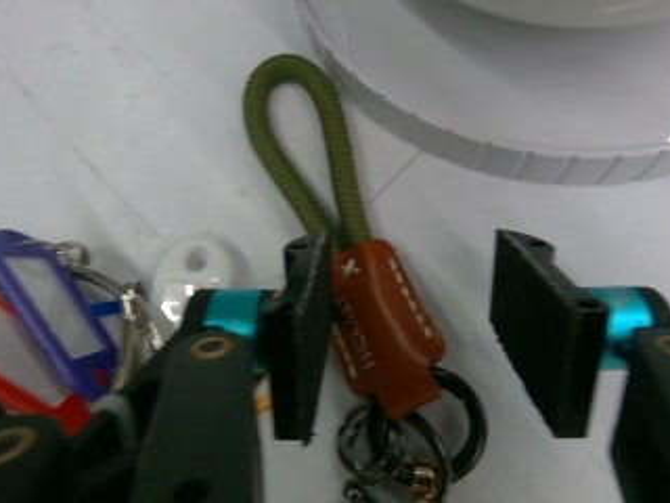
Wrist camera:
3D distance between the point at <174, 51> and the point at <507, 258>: 12.5 cm.
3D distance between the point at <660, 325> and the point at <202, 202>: 11.4 cm.
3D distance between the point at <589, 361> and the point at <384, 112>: 8.5 cm.
